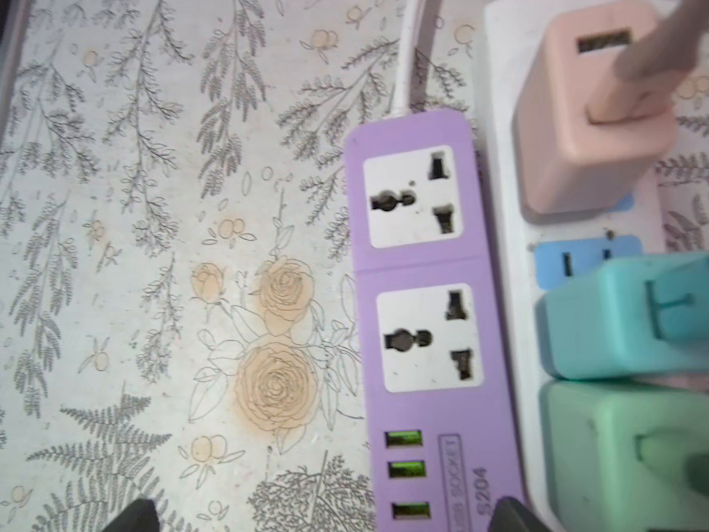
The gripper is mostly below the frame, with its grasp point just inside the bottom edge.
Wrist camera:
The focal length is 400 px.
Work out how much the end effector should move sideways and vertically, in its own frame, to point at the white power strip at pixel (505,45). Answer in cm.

Shift 7.2 cm right and 10.0 cm up.

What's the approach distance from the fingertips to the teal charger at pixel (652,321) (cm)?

1.6 cm ahead.

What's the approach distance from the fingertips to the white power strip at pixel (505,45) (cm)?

11.4 cm ahead.

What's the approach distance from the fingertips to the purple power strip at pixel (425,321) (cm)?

6.2 cm ahead.

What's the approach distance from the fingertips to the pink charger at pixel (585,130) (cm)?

4.4 cm ahead.

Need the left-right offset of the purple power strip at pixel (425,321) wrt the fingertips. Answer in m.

Estimate: 0.039 m right.

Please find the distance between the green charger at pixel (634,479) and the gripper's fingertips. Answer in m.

About 0.072 m.

